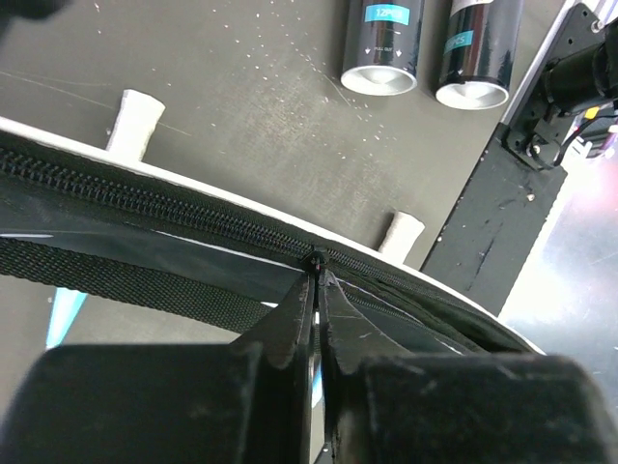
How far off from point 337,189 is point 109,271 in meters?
0.247

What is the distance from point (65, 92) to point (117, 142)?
59 mm

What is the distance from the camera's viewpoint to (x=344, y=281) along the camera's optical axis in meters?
0.161

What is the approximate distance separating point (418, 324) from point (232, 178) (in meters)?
0.223

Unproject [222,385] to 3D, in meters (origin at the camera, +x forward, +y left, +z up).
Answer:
(0.032, 0.008, -0.013)

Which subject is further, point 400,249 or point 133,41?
point 400,249

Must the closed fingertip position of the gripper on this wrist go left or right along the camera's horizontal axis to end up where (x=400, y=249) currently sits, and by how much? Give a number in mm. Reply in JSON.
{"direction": "right", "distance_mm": 84}

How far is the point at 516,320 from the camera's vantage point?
0.440m

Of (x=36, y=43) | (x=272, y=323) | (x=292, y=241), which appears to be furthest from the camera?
(x=36, y=43)

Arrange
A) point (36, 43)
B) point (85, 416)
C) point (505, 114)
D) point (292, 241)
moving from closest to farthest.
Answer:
point (85, 416) → point (292, 241) → point (36, 43) → point (505, 114)

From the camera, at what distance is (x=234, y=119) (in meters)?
0.336

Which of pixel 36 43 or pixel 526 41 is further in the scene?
pixel 526 41

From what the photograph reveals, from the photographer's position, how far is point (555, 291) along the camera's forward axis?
45.6 centimetres

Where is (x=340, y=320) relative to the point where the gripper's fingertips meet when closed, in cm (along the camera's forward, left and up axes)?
(-5.4, -0.6, -0.3)

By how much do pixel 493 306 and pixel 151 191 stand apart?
1.350 ft

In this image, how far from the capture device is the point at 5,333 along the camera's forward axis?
0.292 metres

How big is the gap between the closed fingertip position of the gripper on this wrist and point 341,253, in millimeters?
15

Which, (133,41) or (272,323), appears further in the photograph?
(133,41)

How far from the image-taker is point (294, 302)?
10.9cm

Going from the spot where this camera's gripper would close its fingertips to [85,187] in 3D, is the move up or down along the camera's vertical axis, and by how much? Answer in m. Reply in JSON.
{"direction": "up", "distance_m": 0.033}

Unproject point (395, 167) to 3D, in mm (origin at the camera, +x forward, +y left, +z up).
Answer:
(386, -83, 66)

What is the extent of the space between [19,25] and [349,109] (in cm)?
27.4

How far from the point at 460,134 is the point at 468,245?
0.121 meters

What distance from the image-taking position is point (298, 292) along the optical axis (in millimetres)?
119

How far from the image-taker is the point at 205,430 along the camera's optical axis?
0.098 feet

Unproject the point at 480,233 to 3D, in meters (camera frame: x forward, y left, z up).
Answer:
(0.419, -0.186, -0.001)

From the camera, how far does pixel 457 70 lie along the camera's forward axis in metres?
0.353
